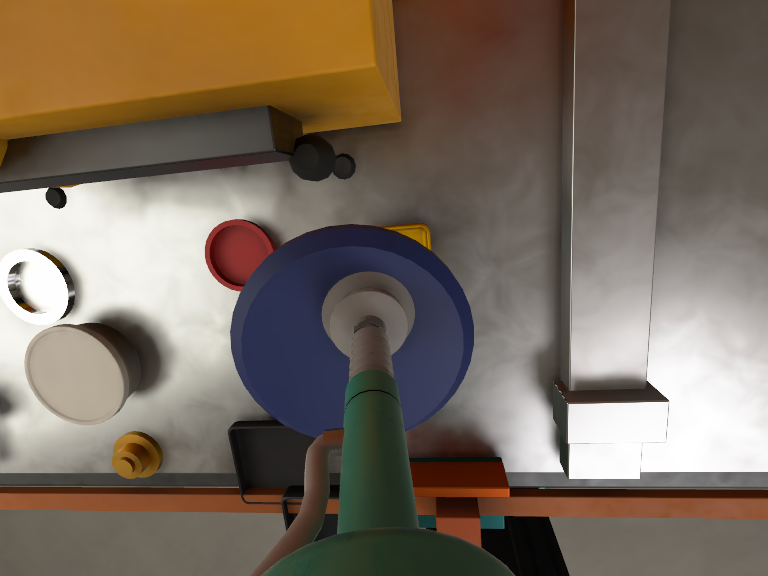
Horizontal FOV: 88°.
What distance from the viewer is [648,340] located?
1.361 ft

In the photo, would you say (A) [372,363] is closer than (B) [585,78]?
Yes

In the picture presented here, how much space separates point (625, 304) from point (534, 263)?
0.322 ft

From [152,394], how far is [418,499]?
382mm

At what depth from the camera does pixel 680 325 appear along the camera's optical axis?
17.19 inches

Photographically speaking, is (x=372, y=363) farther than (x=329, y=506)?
No

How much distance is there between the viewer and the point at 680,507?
1.543 ft

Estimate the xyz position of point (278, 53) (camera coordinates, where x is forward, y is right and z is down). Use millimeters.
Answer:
(212, -56, -126)

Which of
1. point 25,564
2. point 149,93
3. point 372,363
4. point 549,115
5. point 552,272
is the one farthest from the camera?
point 25,564

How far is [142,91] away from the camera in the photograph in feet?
0.740

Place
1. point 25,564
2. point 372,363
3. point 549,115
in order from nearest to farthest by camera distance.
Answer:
point 372,363 → point 549,115 → point 25,564

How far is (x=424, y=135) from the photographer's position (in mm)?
420

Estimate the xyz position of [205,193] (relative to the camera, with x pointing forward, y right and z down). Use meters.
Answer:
(0.463, -0.208, -0.110)

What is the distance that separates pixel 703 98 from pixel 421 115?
0.271m

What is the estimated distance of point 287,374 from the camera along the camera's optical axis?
7.87 inches

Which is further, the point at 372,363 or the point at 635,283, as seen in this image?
the point at 635,283

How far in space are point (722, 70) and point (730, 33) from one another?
31 millimetres

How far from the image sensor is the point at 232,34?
213mm

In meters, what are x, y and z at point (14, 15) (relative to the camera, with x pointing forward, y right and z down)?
(0.223, -0.208, -0.153)

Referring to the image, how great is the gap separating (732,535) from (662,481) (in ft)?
4.252

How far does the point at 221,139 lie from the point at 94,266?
0.348 meters

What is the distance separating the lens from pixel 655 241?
391mm

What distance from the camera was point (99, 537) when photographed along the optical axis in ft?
5.698
